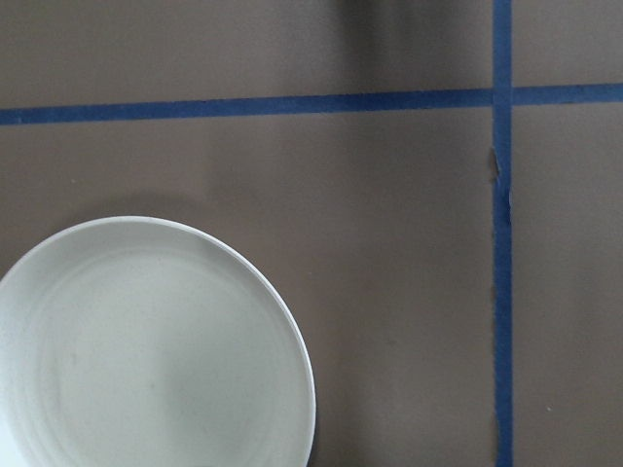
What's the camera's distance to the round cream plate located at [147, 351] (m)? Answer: 0.270 metres
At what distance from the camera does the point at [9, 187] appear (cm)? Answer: 27.9 centimetres
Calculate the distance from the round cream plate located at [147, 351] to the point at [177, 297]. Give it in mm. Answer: 39 millimetres
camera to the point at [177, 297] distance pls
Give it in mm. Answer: 264 millimetres
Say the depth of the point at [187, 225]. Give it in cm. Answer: 27.0 centimetres
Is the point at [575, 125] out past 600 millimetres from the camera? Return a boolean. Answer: false
